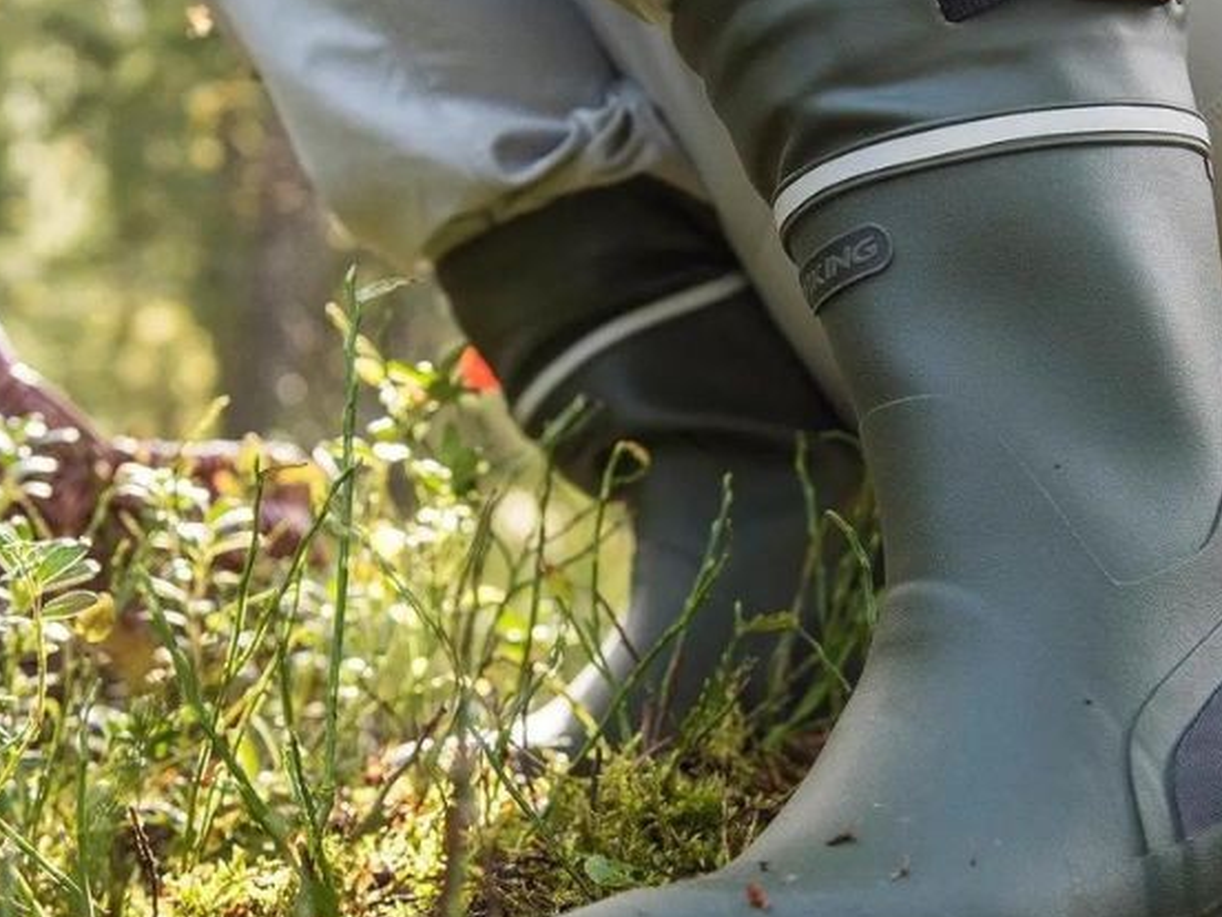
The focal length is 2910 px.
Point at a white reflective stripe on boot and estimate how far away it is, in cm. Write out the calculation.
Location: (992, 140)
Endpoints: (784, 189), (1192, 114)
Size in pixels = √((1192 − 784)² + (189 − 114)²) = 415 px
Real size ≈ 12.7 cm
Distance from the camera = focal length × real size ÷ size in pixels = 2910 × 12.7 ÷ 415 = 89.1 cm
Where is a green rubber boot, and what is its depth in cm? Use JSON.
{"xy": [1012, 552], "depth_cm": 87.4}
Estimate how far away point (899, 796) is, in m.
0.828
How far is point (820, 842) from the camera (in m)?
0.819
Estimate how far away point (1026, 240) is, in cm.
88.9
